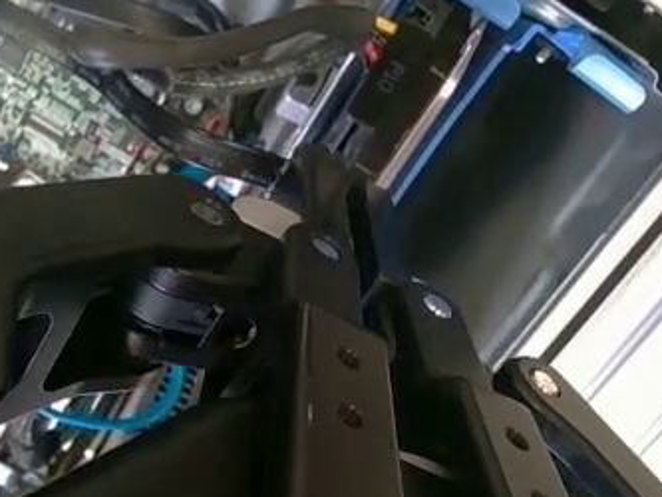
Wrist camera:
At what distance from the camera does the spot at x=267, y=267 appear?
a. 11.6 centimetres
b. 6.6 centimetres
a
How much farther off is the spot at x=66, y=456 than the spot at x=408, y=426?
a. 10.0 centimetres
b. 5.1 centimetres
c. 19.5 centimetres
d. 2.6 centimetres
c
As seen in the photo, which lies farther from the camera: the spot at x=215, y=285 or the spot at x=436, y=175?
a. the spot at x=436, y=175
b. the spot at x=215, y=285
a
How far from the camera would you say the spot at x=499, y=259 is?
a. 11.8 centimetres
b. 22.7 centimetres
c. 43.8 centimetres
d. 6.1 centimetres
b
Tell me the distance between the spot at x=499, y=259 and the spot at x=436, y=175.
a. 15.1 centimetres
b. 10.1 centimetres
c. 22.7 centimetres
b
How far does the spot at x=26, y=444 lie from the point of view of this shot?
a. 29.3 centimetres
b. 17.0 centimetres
a
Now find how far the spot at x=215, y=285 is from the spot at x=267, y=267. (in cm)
1.1 centimetres
